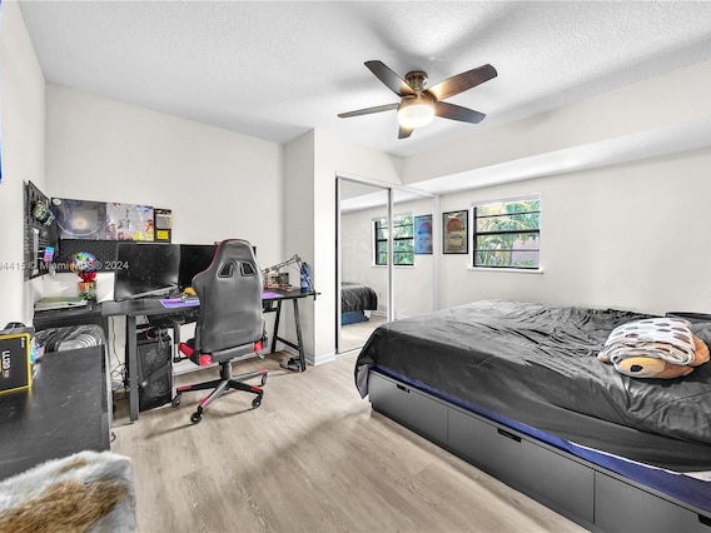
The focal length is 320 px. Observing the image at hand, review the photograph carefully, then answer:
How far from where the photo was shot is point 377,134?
3601 millimetres

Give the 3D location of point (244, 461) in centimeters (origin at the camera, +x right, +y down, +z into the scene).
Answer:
(-66, 117, 194)

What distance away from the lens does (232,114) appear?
3.21m

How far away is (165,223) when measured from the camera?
126 inches

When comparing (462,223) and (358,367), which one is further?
(462,223)

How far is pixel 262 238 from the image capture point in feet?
12.8

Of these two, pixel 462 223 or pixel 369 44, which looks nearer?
pixel 369 44

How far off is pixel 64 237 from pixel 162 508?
2.37 m

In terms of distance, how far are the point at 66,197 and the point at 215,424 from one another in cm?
227

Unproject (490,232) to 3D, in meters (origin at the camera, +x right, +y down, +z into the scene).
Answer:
(1.93, -0.49, 4.42)

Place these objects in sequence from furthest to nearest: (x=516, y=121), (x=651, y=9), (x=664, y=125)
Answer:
1. (x=516, y=121)
2. (x=664, y=125)
3. (x=651, y=9)

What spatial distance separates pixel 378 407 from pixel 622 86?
323 cm

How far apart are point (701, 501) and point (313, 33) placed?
298 cm

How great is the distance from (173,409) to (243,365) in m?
1.03

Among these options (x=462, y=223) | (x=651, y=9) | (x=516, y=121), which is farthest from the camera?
(x=462, y=223)

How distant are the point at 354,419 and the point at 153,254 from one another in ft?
7.21

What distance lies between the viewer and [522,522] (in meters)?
1.45

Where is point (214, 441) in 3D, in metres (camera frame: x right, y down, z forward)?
(-0.93, 1.16, 2.15)

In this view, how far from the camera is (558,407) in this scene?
1484mm

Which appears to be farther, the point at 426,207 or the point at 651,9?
the point at 426,207

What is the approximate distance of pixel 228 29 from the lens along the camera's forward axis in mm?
2010

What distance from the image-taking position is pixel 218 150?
3569 millimetres

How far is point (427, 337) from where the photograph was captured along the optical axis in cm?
218
